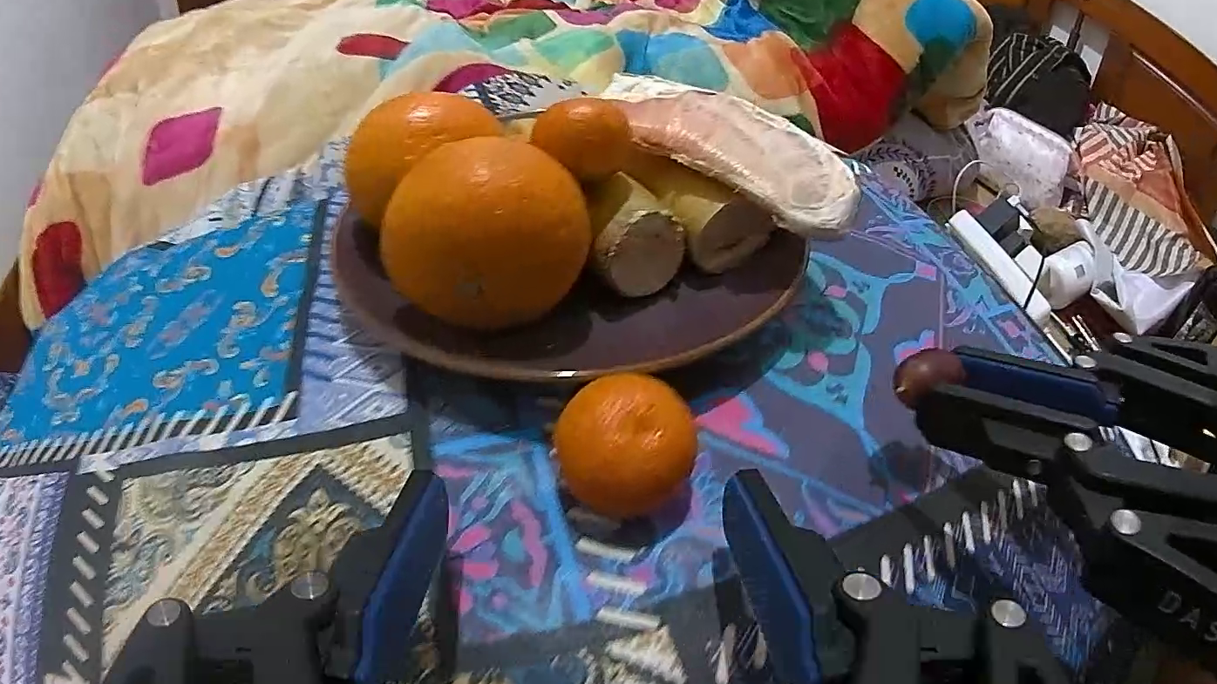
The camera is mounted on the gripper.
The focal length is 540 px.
Q: I'm curious how wide the small mandarin is. (Unit: millimeters) Digits only.
A: 37
Q: Pick the farther one: the small mandarin or the peeled pomelo segment.
A: peeled pomelo segment
Q: What depth does the camera see the dark brown plate at in millimeters? Digits only.
A: 173
